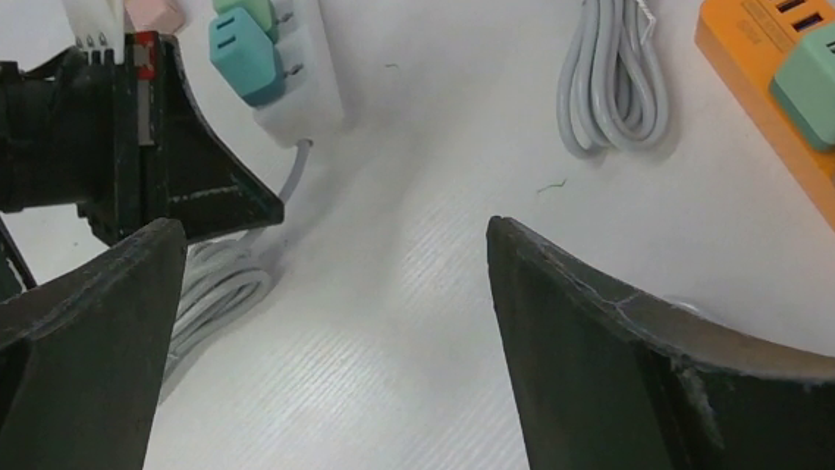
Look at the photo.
**Question:** If the robot moves its gripper to the left, does the gripper head toward the white power strip at (304, 115)? Answer yes or no.
**Answer:** yes

**Question:** Given the orange socket strip at (759, 16), is the white power strip at (304, 115) left or right of it in the image?
**Answer:** left

**Question:** Relative to the photo, should the orange socket strip at (759, 16) be pushed down or up so it arrives at the white power strip at (304, 115)?
**Answer:** down

